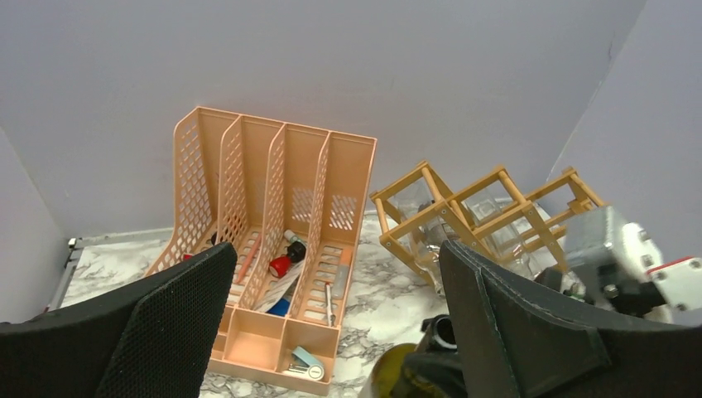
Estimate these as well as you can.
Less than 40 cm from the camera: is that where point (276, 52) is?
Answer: nope
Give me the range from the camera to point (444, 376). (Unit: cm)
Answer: The camera is 25.3 cm from point (444, 376).
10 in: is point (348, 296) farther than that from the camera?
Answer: yep
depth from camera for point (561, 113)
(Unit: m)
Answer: Its depth is about 0.882 m.
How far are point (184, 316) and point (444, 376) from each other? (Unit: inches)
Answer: 8.2 in or so.
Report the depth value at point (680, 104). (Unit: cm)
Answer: Point (680, 104) sits about 70.1 cm away.
